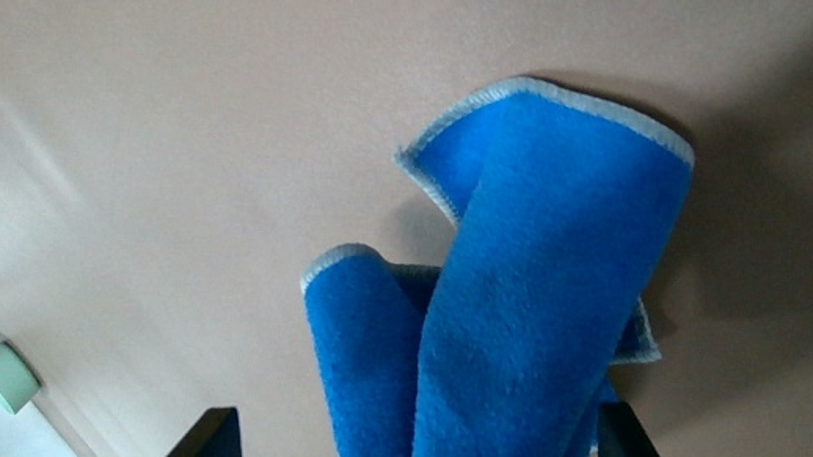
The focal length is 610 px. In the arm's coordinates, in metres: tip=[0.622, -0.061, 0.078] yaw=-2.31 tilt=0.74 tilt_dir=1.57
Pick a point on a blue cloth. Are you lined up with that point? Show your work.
Blue cloth: pixel (463, 368)
Where the gripper would land, going straight down: (422, 412)
Gap right in the picture ~ 0.008 m
Gap up in the picture ~ 0.014 m
Picture right, in the arm's axes = (cos(yaw), sin(yaw)) = (cos(-2.31), sin(-2.31)) = (-0.674, -0.739)
Picture up, in the arm's axes = (-sin(yaw), cos(yaw)) = (0.739, -0.674)
Move = gap right * picture right + gap up * picture up = 0.008 * (-0.674, -0.739) + 0.014 * (0.739, -0.674) = (0.005, -0.015) m
Target = tip + move = (0.622, -0.061) + (0.005, -0.015) = (0.627, -0.076) m
Distance to move = sqrt(0.005**2 + (-0.015)**2) = 0.016 m
Lined up (within 0.02 m)? 0.016 < 0.02, so yes
